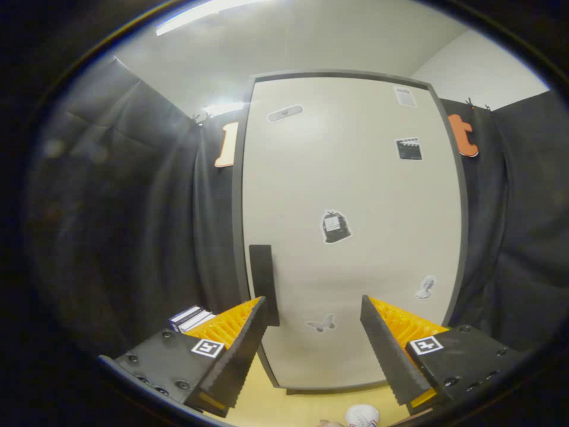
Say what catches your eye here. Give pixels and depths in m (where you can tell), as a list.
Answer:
- dark vertical handle (264, 279): 0.257 m
- white shoe (362, 416)
- floor (278, 402)
- shoe cabinet door (349, 196): 0.258 m

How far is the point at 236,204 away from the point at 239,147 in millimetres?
105

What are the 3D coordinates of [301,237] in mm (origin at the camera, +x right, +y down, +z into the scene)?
(23, 38, 267)

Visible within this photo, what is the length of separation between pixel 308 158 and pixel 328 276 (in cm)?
19.7

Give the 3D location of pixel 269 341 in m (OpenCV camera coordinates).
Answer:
(-0.039, 0.253, 0.271)

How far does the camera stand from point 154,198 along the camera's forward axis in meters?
0.715

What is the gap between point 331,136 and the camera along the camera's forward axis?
0.266 metres

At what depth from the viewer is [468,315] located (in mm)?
535

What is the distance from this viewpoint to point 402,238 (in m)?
0.241

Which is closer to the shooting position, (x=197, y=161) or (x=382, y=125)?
(x=382, y=125)

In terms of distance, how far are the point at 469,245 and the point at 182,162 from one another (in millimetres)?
1470

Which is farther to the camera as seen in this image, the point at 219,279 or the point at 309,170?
the point at 219,279

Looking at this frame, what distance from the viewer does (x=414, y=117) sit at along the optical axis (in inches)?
9.53

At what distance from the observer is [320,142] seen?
0.269 metres

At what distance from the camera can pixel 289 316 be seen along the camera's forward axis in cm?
26.6

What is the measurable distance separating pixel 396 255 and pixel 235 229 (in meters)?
0.241

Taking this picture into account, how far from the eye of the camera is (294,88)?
0.282 meters
